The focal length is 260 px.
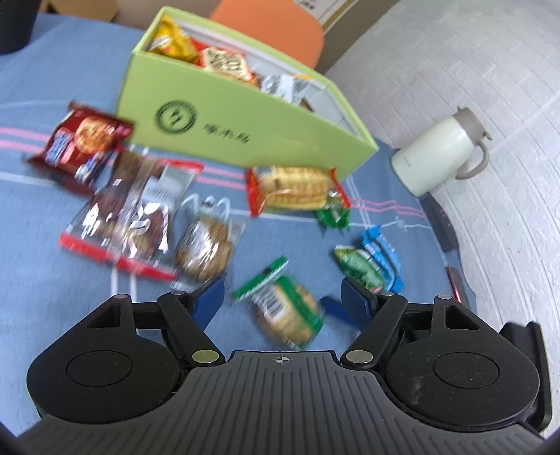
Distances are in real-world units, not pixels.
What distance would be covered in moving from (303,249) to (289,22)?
2.200ft

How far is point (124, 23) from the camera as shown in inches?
18.83

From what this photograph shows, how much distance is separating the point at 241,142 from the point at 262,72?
164 millimetres

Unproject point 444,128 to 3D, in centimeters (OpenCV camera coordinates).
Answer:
(37.9, -22.0, 51.6)

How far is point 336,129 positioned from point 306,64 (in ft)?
1.914

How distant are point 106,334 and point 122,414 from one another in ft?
0.109

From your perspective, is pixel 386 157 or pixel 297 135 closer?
pixel 297 135

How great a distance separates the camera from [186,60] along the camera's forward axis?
0.633 feet

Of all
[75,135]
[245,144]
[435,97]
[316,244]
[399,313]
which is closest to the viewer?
[399,313]

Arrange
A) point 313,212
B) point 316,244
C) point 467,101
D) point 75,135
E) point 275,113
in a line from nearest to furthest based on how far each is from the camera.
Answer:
point 75,135 < point 275,113 < point 316,244 < point 313,212 < point 467,101

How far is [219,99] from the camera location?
7.57 inches

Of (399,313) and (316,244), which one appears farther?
(316,244)

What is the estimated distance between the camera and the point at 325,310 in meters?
0.216

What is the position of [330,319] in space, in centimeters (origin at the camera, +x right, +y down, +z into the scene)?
(4.3, 9.5, 23.7)

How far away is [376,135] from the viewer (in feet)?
2.745

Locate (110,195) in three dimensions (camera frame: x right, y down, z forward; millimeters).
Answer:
(-113, -17, 141)

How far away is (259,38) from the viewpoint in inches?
23.25

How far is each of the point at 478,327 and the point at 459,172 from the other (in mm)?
633

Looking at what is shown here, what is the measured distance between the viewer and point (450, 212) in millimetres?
609

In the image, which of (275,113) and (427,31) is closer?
(275,113)

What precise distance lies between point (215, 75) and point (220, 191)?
107 mm

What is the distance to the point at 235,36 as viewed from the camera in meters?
0.271

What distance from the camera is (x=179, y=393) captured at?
46 mm
